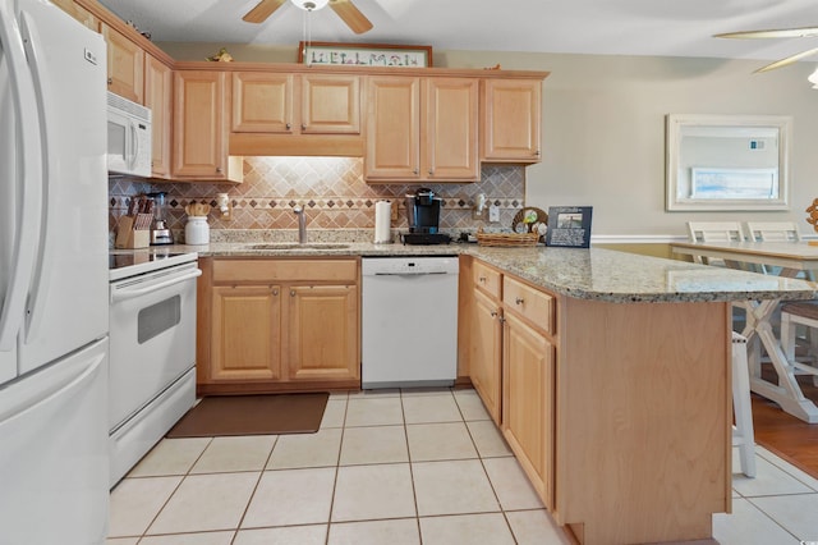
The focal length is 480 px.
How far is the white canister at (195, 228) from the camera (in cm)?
330.7
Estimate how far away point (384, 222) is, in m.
3.357
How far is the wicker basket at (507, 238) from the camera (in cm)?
301.2
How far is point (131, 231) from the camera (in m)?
2.855
